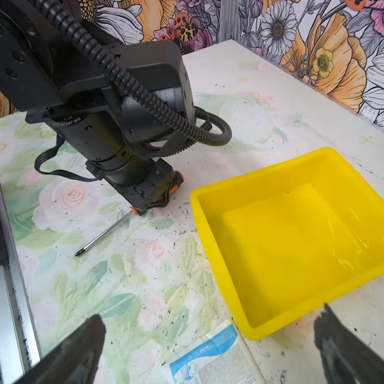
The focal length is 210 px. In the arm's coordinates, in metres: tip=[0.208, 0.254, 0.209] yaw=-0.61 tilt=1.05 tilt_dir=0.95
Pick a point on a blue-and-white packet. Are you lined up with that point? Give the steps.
Blue-and-white packet: at (209, 360)
Spot straight below the gripper: (206, 344)
Error right in the picture: about 0.002 m
Error up in the picture: about -0.015 m
Picture right, in the arm's axes = (cos(yaw), sin(yaw)) = (cos(-0.61), sin(-0.61)) = (0.820, -0.573)
Picture up, in the arm's axes = (-sin(yaw), cos(yaw)) = (0.573, 0.820)
Move = error right * picture right + error up * picture up = 0.002 * (0.820, -0.573) + (-0.015) * (0.573, 0.820) = (-0.007, -0.013) m
Target = tip + move = (0.208, 0.254) + (-0.007, -0.013) = (0.201, 0.241) m
Distance to move = sqrt((-0.007)^2 + (-0.013)^2) = 0.015 m
Lined up (within 0.02 m)? 0.015 < 0.02, so yes
